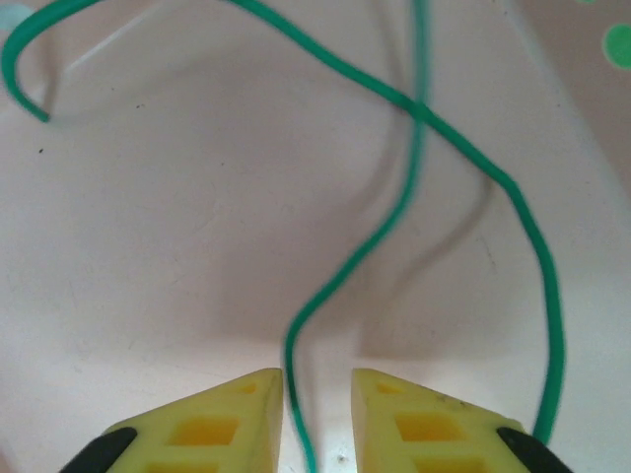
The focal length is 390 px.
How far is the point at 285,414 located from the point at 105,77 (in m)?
0.106

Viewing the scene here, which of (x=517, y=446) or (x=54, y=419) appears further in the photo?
(x=54, y=419)

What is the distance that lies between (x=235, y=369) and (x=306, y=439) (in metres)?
0.028

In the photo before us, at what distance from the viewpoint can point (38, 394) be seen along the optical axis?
0.118 m

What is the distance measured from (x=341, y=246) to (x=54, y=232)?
8.4 cm

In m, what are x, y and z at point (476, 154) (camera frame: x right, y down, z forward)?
(0.040, -0.022, 0.097)

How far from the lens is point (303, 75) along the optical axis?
10.0 cm

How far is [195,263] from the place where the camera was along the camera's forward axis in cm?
10.8

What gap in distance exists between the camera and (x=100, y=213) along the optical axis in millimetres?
111

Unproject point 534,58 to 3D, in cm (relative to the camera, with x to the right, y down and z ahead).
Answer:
(5.3, -4.4, 9.3)

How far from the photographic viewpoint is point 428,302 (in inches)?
3.99

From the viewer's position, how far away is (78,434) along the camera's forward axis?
0.117m

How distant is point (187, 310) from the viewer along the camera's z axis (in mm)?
110

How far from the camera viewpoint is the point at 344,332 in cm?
10.5

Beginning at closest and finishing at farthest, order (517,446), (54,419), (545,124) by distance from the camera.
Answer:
(517,446)
(545,124)
(54,419)

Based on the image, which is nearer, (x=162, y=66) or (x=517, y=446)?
(x=517, y=446)

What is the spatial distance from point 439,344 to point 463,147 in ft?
0.168

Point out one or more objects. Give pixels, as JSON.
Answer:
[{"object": "green cable", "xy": [351, 263]}]
